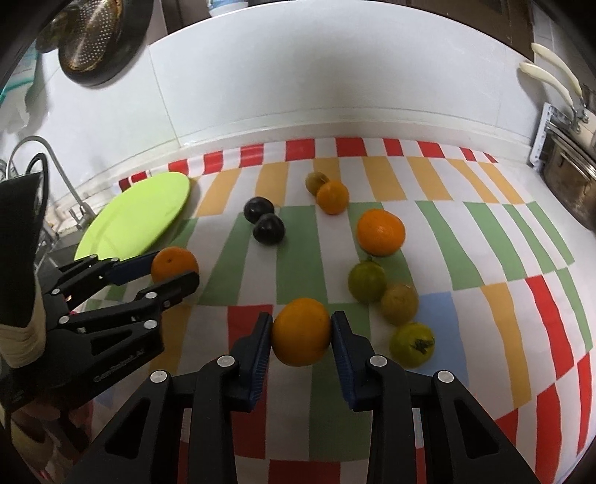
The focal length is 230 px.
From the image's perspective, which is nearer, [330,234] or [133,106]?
[330,234]

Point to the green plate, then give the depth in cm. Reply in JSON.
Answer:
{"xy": [138, 216], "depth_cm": 26.8}

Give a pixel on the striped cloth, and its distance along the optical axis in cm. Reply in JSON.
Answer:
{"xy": [484, 238], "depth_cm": 18.0}

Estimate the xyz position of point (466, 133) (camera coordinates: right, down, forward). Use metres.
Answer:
(0.285, -0.212, 0.277)

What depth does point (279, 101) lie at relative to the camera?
27.9 centimetres

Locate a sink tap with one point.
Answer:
(84, 215)

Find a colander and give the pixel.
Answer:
(93, 37)

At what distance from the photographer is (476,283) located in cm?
15.2

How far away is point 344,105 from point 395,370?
0.342 meters

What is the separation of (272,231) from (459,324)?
167mm

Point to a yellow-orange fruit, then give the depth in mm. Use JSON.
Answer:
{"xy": [301, 330], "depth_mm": 100}

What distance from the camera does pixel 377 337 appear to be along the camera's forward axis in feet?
0.458

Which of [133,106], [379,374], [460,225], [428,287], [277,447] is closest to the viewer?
[379,374]

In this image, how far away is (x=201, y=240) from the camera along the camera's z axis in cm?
22.1

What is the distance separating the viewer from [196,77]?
0.233 meters

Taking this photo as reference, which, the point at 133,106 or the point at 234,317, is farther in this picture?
the point at 133,106

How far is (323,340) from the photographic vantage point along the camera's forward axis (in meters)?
0.101

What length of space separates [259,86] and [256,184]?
0.501 ft

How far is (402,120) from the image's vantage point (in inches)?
11.27

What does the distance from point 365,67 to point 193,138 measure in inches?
11.40

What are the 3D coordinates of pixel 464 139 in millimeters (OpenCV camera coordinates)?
(283, -202, 285)

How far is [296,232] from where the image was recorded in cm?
21.1
